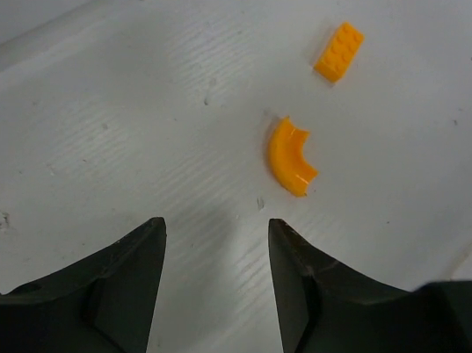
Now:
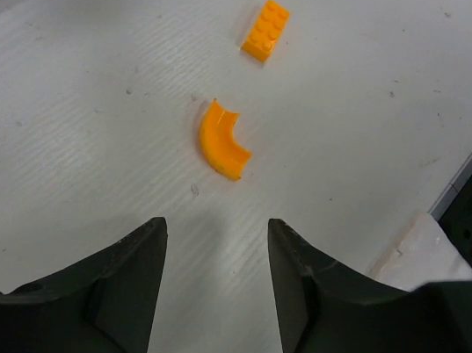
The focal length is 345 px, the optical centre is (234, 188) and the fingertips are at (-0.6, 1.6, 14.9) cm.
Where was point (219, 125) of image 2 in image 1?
[289, 142]
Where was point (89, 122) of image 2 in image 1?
[168, 129]
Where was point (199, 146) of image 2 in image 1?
[269, 160]
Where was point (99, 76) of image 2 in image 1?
[181, 86]
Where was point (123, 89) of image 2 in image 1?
[201, 99]
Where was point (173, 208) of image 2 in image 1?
[237, 218]
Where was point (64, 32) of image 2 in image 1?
[152, 42]
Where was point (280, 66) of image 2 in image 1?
[351, 87]
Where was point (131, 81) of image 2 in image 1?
[209, 92]
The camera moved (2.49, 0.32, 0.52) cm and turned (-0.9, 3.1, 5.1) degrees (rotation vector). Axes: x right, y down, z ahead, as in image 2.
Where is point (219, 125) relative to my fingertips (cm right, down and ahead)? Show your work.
Same point in image 1: (289, 142)
Lens distortion: small
With the camera's turn undone = (289, 142) rotated by (0.9, -3.1, -5.1) degrees = (266, 133)
Parallax in x = 266 - 219 = 47 px
Pixels from centre = 266 - 234 = 32 px
Depth = (focal length * move right - pixels from centre * move ahead) / parallax = (345 * 2.49 - 32 * 0.52) / 47 = (859.05 - 16.64) / 47 = 842.41 / 47 = 17.9 cm
Right of the camera = (x - centre x) * depth / focal length = (219 - 234) * 17.9 / 345 = -0.8 cm
Down from the camera = (y - centre y) * depth / focal length = (125 - 188) * 17.9 / 345 = -3.3 cm
Offset = (right, down, depth) - fingertips = (-0.8, -3.3, 17.9) - (-0.6, 1.6, 14.9) = (-0.2, -4.9, 3.0) cm
Would closing now pinch that exact spot? no
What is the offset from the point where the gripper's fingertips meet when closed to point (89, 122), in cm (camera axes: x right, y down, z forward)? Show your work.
Same point in image 1: (168, 129)
Lens distortion: small
With the camera's turn undone = (168, 129) rotated by (0.9, -3.1, -5.1) degrees = (143, 130)
Parallax in x = 143 - 89 = 54 px
Pixels from centre = 143 - 234 = -91 px
Depth = (focal length * move right - pixels from centre * move ahead) / parallax = (345 * 2.49 - (-91) * 0.52) / 54 = (859.05 - (-47.32)) / 54 = 906.37 / 54 = 16.8 cm
Right of the camera = (x - centre x) * depth / focal length = (89 - 234) * 16.8 / 345 = -7.1 cm
Down from the camera = (y - centre y) * depth / focal length = (122 - 188) * 16.8 / 345 = -3.2 cm
Offset = (right, down, depth) - fingertips = (-7.1, -3.2, 16.8) - (-0.6, 1.6, 14.9) = (-6.5, -4.8, 1.9) cm
Would closing now pinch that exact spot? no
